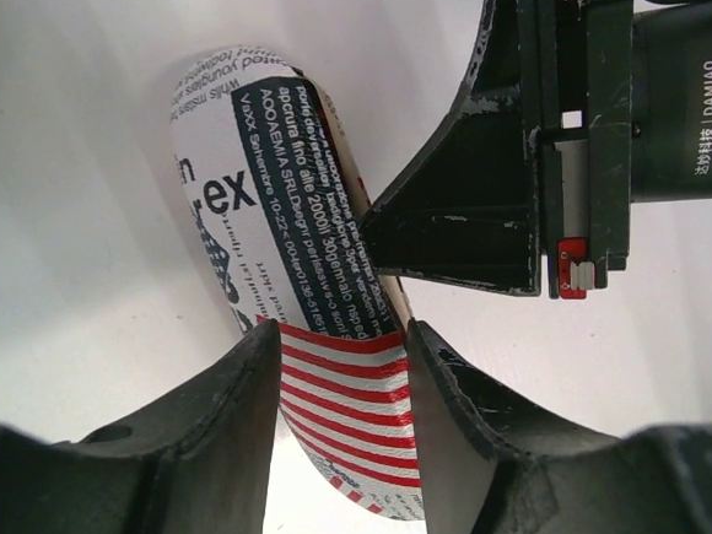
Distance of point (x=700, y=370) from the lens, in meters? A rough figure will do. 0.38 meters
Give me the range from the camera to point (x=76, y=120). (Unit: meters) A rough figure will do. 0.18 meters
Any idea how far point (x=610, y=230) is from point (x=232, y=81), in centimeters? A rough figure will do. 12 centimeters
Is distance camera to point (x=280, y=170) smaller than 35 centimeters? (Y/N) Y
